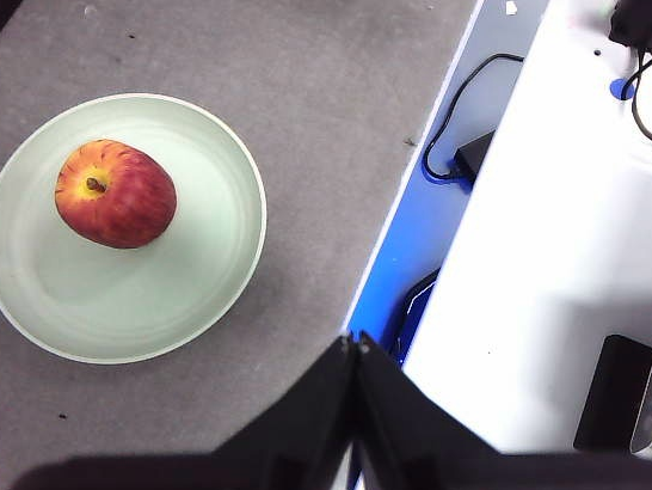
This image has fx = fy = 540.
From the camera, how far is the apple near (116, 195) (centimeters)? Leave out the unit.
36.2
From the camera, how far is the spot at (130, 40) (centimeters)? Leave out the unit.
45.9
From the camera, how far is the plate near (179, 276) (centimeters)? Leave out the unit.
40.5
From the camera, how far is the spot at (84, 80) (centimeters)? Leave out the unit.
45.2
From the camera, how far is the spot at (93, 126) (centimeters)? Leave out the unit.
42.6
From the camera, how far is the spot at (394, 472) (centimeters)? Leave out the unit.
7.8
